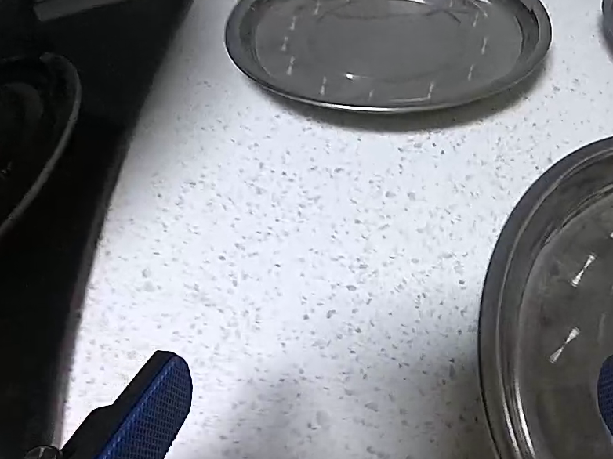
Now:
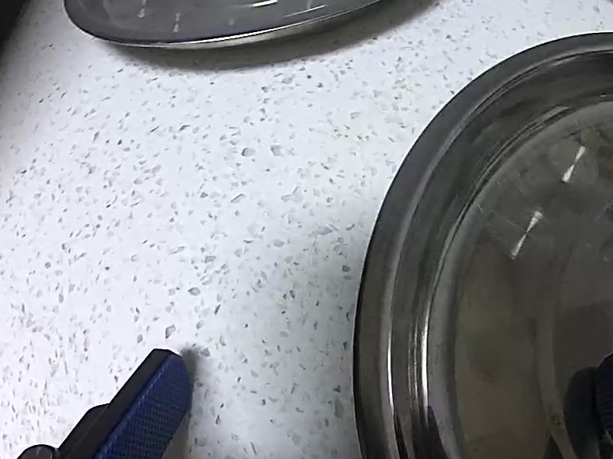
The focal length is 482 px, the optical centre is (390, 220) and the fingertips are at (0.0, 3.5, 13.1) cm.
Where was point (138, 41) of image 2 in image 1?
[293, 94]
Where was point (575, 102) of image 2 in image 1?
out of view
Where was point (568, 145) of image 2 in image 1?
out of view
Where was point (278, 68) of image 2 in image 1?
[410, 135]
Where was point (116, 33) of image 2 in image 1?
[274, 83]
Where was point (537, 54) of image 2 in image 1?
[600, 145]
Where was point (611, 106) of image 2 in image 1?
out of view
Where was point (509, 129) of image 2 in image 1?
[576, 197]
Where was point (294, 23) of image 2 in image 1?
[421, 103]
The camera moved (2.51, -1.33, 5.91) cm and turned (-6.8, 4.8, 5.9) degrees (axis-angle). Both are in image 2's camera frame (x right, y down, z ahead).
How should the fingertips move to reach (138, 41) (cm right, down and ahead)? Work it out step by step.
Same point in image 1: (293, 94)
Lens distortion: too large to triangulate
Depth ≈ 15.2 cm
Right of the camera ≈ -9.3 cm
Down from the camera ≈ -6.7 cm
From the fingertips = (right, down, depth) − fingertips = (-9.3, -6.7, 15.2) − (0.0, 3.5, 13.1) = (-9.3, -10.2, 2.1) cm
Would the fingertips close on that exact spot? no
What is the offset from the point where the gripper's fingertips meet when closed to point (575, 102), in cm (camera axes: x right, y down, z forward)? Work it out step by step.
Same point in image 1: out of view, so can't triangulate
Depth ≈ 14.5 cm
Right of the camera ≈ 6.0 cm
Down from the camera ≈ -3.9 cm
From the fingertips = (right, down, depth) − fingertips = (6.0, -3.9, 14.5) − (0.0, 3.5, 13.1) = (6.0, -7.4, 1.4) cm
Would the fingertips close on that exact spot? no
